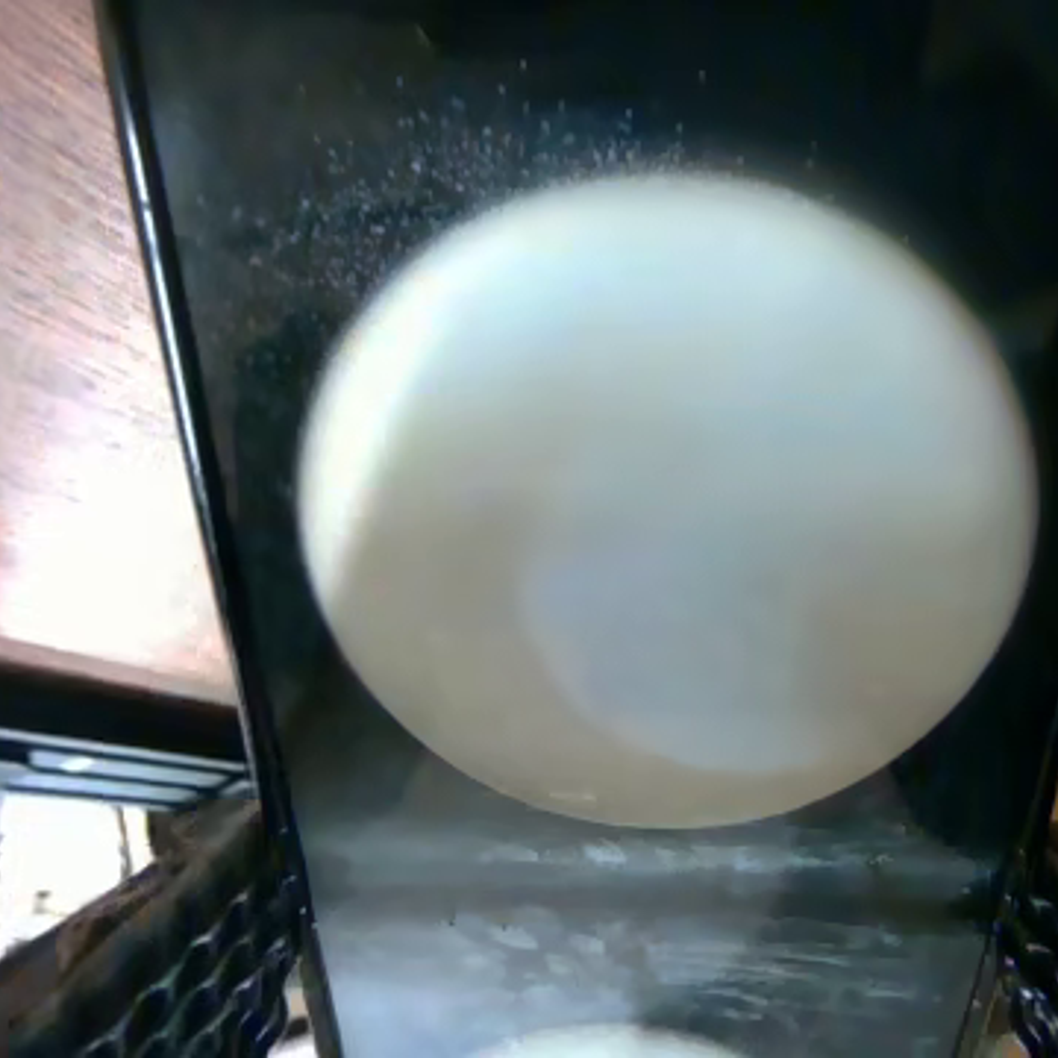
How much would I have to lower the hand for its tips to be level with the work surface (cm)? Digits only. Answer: 14.9
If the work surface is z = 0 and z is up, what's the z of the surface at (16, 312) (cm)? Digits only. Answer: 0.0
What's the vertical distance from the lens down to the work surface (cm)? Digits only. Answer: 16.7
